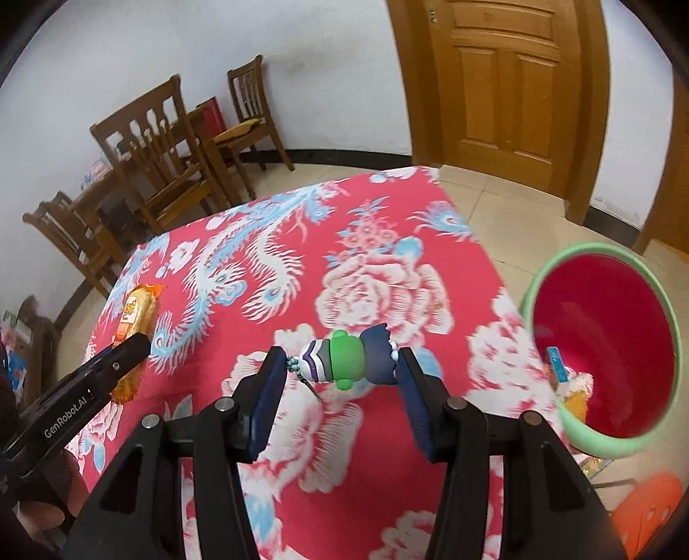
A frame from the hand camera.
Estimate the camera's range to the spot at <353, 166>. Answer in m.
1.61
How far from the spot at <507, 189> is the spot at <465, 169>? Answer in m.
0.29
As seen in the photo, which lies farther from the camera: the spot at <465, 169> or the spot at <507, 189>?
spot at <465, 169>
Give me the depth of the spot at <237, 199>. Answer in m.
1.39
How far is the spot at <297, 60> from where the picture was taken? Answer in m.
1.14
